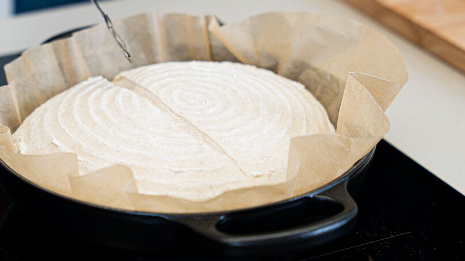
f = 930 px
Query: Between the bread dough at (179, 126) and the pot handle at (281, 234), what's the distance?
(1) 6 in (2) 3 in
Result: 1
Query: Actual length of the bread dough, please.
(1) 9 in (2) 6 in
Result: 1
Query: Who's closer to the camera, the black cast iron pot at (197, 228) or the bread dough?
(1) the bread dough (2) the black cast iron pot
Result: 2
